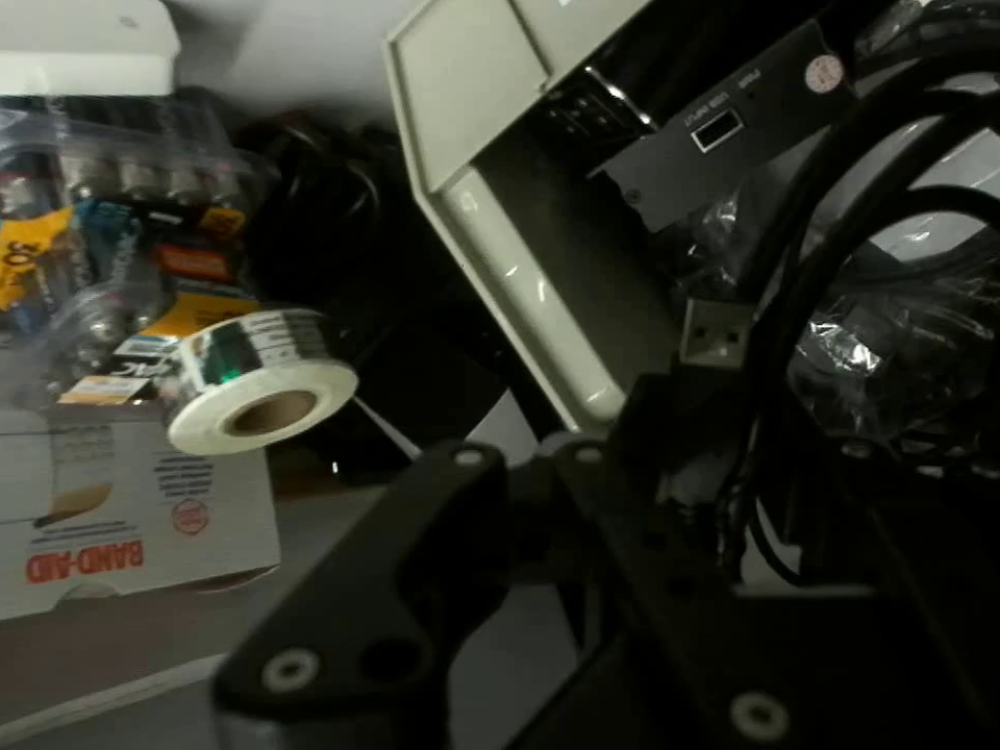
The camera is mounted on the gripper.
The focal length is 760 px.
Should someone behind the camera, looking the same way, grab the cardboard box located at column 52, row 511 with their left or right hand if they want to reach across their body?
right
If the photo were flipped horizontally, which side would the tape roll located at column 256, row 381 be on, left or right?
right
